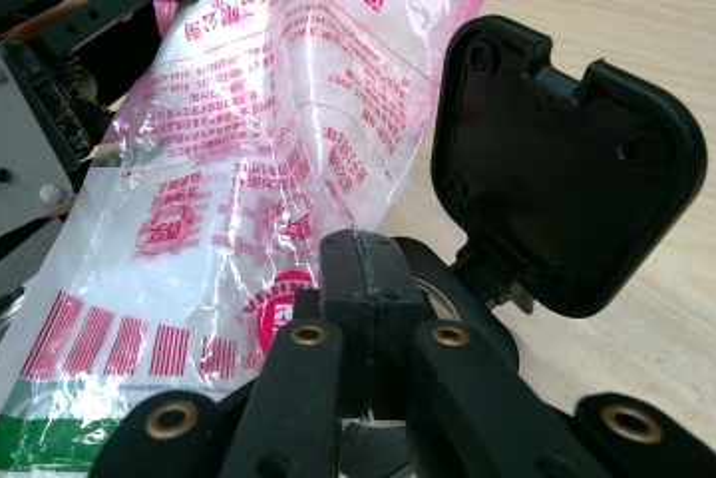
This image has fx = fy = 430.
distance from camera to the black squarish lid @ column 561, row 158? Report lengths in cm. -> 10.8 centimeters
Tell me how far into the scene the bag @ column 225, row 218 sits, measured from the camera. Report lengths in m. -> 0.130 meters
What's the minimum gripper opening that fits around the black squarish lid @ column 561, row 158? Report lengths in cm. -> 7.3 centimeters
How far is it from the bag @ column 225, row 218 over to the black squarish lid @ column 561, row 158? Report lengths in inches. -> 3.7 inches
